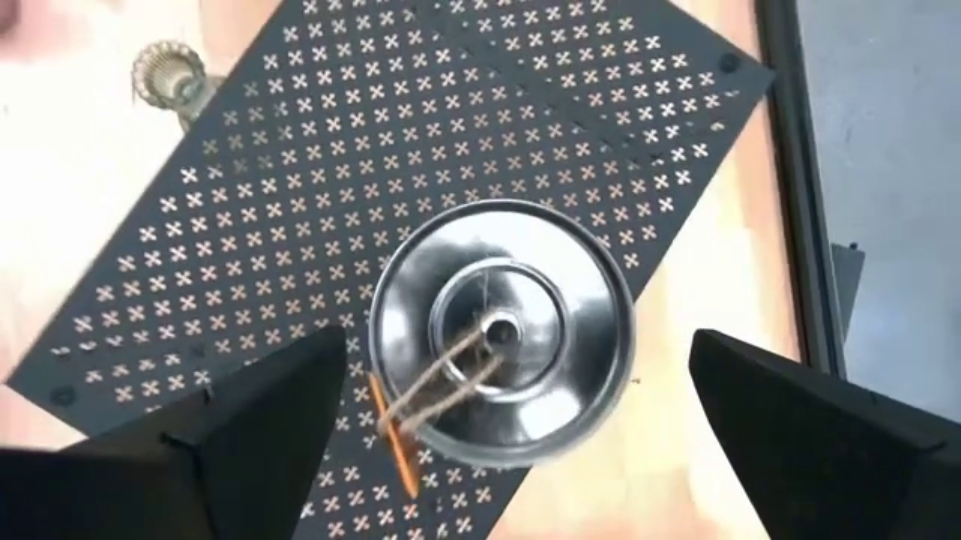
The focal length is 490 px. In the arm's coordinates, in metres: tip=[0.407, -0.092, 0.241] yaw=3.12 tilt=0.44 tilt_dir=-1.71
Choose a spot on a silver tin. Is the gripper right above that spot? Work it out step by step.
Silver tin: at (499, 330)
Where the gripper would land: (510, 343)
Gap right in the picture ≈ -0.003 m
Gap up in the picture ≈ 0.004 m
Picture right, in the arm's axes = (cos(yaw), sin(yaw)) = (cos(3.12), sin(3.12)) = (-1.000, 0.022)
Picture up, in the arm's axes = (-sin(yaw), cos(yaw)) = (-0.022, -1.000)
Move = gap right × picture right + gap up × picture up = -0.003 × (-1.000, 0.022) + 0.004 × (-0.022, -1.000) = (0.003, -0.004) m
New position = tip + move = (0.407, -0.092) + (0.003, -0.004) = (0.410, -0.096) m
Length of the move = √(0.003² + (-0.004)²) = 0.005 m
Lined up (within 0.02 m)? 0.005 < 0.02, so yes
